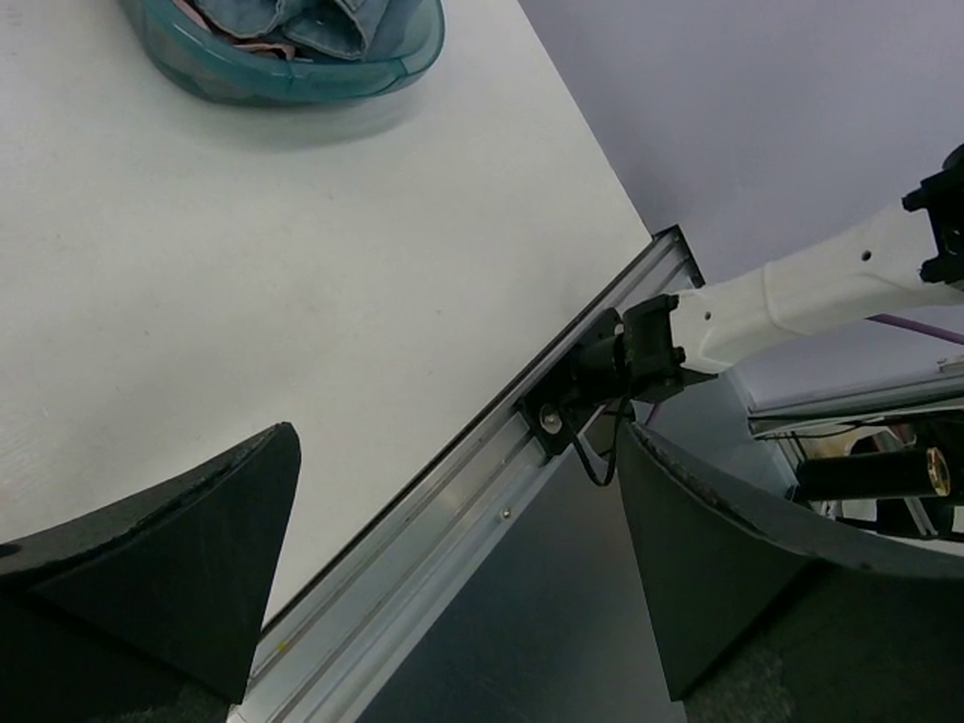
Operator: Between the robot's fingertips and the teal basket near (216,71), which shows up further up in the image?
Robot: the teal basket near (216,71)
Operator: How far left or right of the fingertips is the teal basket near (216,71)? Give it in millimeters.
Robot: left 164
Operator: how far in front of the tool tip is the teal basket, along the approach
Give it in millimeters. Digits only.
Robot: 291
